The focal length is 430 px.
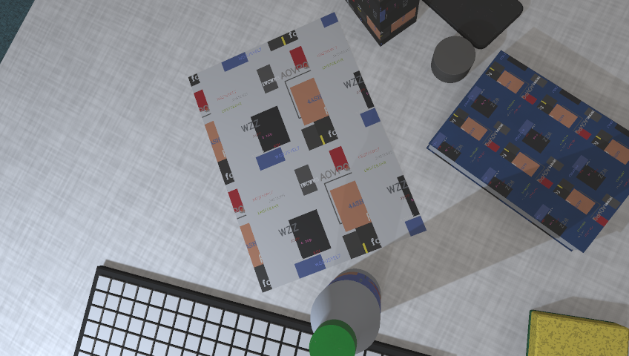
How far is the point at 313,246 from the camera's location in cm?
51.5

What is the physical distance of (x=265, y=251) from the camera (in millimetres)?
524

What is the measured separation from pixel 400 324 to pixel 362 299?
0.165 meters

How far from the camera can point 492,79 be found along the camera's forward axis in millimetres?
476

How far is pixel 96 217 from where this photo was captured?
0.565 m

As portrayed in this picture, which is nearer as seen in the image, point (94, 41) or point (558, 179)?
point (558, 179)

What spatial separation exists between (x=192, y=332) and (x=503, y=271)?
14.45 inches

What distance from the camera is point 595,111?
0.455 meters

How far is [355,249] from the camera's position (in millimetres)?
507

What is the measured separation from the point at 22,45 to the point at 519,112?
0.673 meters

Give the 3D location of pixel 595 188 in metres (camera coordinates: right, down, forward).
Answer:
(0.294, 0.011, 0.446)

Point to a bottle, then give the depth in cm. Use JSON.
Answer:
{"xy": [346, 315], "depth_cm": 31.1}

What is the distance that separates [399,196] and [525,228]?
0.143 m

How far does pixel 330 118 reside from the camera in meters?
0.530

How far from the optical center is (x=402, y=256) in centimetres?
49.7

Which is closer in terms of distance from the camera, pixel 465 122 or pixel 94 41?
pixel 465 122

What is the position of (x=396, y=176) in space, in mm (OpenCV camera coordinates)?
(98, -2, 509)

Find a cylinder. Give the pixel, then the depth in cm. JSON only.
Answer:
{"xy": [452, 59], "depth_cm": 48.6}

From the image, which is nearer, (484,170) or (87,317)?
(484,170)
